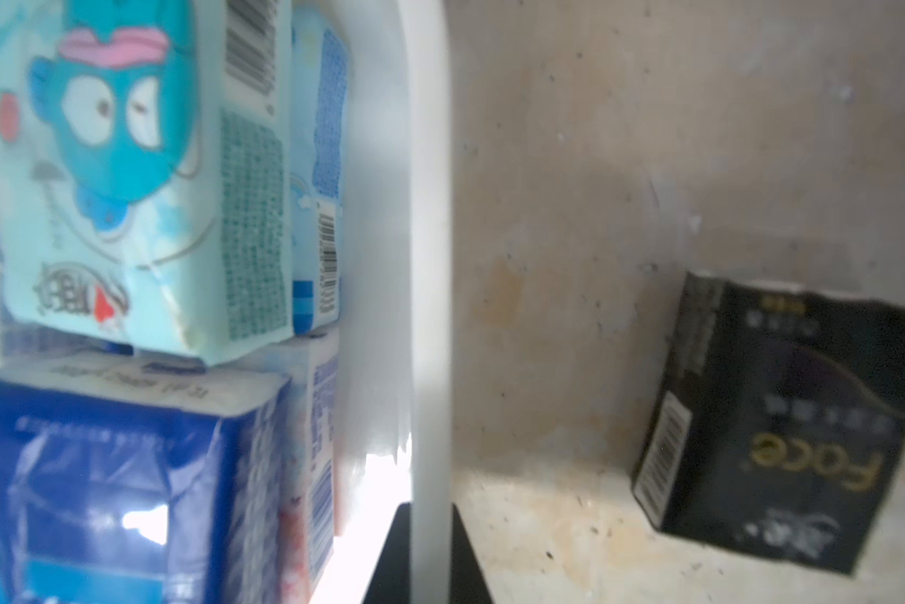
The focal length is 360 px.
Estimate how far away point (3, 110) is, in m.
0.060
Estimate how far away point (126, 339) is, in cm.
6.1
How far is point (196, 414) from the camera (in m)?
0.063
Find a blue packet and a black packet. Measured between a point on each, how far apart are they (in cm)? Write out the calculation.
Blue packet: pixel (131, 455), depth ≈ 6.2 cm
Black packet: pixel (779, 430), depth ≈ 8.3 cm
Gap in the image plane ≈ 13.2 cm
Depth gap = 8.3 − 6.2 = 2.1 cm
Distance = √(gap in the image plane² + depth gap²) = √(13.2² + 2.1²) = 13.4 cm
